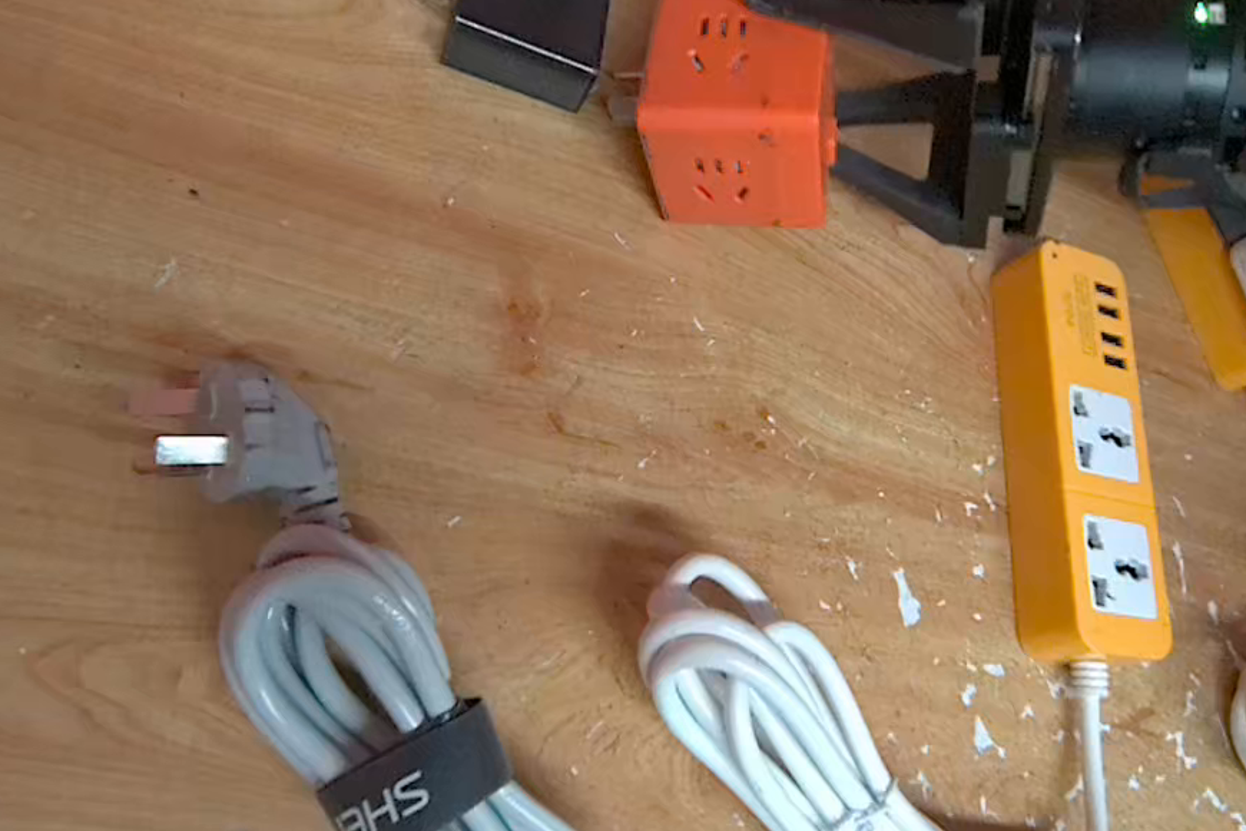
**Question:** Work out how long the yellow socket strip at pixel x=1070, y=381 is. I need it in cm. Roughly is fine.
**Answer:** ~15 cm

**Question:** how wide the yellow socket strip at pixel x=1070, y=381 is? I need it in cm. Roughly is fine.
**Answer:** ~5 cm

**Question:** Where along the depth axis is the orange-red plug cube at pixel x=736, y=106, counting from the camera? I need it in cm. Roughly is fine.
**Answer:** ~31 cm

